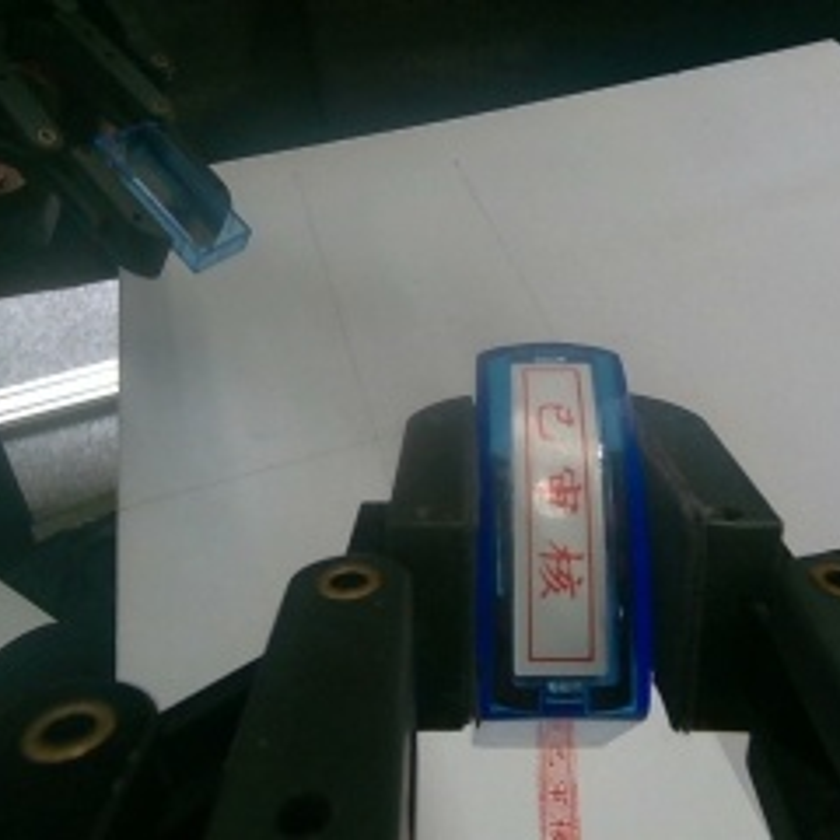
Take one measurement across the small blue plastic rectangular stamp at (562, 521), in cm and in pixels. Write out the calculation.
True span ≈ 4.6 cm
Endpoints: (561, 344), (565, 715)
Span in pixels = sqrt((565 - 561)^2 + (715 - 344)^2) = 371 px
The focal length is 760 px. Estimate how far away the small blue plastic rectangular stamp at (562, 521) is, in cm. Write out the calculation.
Distance from the camera = focal length * true span / span in pixels = 760 * 4.6 / 371 = 9.4 cm
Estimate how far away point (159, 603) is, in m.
0.28
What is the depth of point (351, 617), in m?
0.07
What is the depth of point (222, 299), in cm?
38.7
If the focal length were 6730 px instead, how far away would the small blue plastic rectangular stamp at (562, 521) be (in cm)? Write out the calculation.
Distance from the camera = focal length * true span / span in pixels = 6730 * 4.6 / 371 = 83.4 cm
